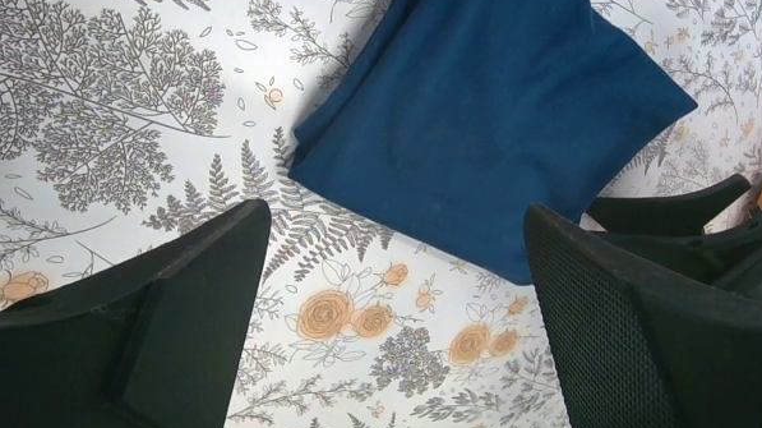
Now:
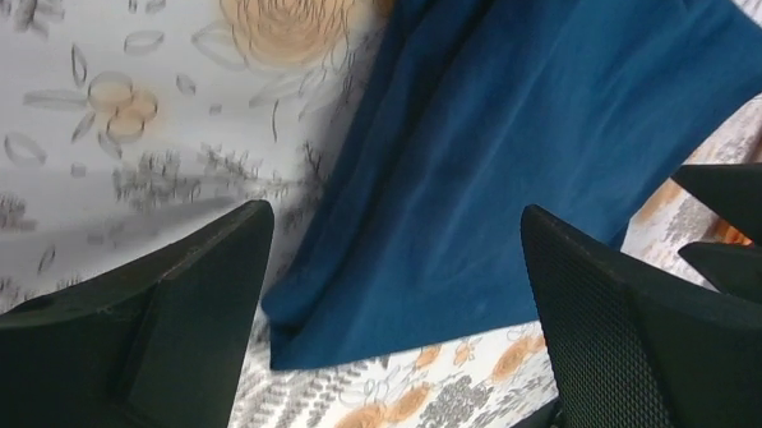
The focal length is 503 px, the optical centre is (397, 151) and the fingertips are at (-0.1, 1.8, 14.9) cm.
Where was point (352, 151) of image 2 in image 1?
[370, 45]
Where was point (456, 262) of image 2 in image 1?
[421, 146]
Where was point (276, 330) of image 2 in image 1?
[297, 154]
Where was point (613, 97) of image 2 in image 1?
[544, 77]
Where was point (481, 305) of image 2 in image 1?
[437, 205]
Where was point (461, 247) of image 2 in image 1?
[425, 133]
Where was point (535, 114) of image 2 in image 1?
[479, 50]
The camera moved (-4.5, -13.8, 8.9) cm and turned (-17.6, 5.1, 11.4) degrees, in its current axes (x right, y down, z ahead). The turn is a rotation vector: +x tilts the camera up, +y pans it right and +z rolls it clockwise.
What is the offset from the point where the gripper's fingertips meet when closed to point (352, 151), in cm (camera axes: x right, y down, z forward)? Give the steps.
In image 1: (370, 45)
Lens distortion: small
Corrected for the turn = (370, 45) rotated by (17.6, -5.1, -11.4) degrees = (278, -121)
Shift in y = -121 - 151 = -272 px
Pixels from centre = -121 - 151 = -272 px
Depth = (focal length * move down - pixels from centre * move ahead) / shift = (503 * (-13.8) - (-272) * 8.9) / (-272) = (-6941.4 - (-2420.8)) / (-272) = -4520.6 / (-272) = 16.6 cm
Right of the camera = (x - centre x) * depth / focal length = (352 - 397) * 16.6 / 503 = -1.5 cm
Down from the camera = (y - centre y) * depth / focal length = (151 - 151) * 16.6 / 503 = 0.0 cm
Offset = (right, down, depth) - fingertips = (-1.5, 0.0, 16.6) - (-0.1, 1.8, 14.9) = (-1.4, -1.8, 1.7) cm
Is that point where the fingertips would close? no
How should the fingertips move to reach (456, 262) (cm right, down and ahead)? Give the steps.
In image 1: (421, 146)
Lens distortion: small
Corrected for the turn = (421, 146) rotated by (17.6, -5.1, -11.4) degrees = (359, -14)
Shift in y = -14 - 262 = -276 px
Pixels from centre = -14 - 151 = -165 px
Depth = (focal length * move down - pixels from centre * move ahead) / shift = (503 * (-13.8) - (-165) * 8.9) / (-276) = (-6941.4 - (-1468.5)) / (-276) = -5472.9 / (-276) = 19.8 cm
Right of the camera = (x - centre x) * depth / focal length = (456 - 397) * 19.8 / 503 = 2.3 cm
Down from the camera = (y - centre y) * depth / focal length = (262 - 151) * 19.8 / 503 = 4.4 cm
Offset = (right, down, depth) - fingertips = (2.3, 4.4, 19.8) - (-0.1, 1.8, 14.9) = (2.4, 2.6, 4.9) cm
Is that point where the fingertips would close? no
